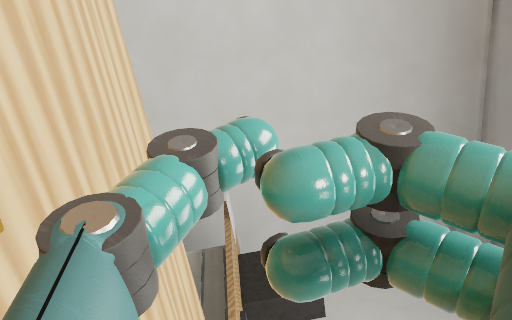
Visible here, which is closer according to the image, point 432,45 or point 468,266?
point 468,266

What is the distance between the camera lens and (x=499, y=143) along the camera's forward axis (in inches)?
138.48

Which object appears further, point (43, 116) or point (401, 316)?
point (401, 316)

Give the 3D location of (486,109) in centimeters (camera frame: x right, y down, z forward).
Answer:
(194.4, -42.6, 361.7)

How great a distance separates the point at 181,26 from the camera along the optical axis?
10.332ft

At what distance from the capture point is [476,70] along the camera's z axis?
11.485 ft

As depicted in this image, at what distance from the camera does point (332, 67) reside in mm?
3384

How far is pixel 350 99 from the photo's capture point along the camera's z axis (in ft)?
11.531

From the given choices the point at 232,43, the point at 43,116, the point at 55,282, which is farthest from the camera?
the point at 232,43

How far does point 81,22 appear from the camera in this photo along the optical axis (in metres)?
0.587

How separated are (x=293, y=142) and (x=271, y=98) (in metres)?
0.439

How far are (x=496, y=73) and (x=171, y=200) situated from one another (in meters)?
3.874

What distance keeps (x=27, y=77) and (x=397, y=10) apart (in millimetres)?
3278

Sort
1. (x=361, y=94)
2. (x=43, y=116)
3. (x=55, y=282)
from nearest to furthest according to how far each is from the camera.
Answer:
(x=55, y=282) → (x=43, y=116) → (x=361, y=94)

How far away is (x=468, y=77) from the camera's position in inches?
138.62

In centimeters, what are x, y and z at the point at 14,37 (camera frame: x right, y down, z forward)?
(-22.3, -11.3, 39.7)

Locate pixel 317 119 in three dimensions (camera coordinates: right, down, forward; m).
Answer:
(0.511, -0.337, 3.567)

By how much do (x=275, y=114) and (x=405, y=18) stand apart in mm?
1231

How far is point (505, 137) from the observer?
3421 millimetres

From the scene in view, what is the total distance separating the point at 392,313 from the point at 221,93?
2.202 metres

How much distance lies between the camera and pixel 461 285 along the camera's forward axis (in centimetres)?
8.7

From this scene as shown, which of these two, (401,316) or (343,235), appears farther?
(401,316)

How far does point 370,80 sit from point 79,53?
3.162 m
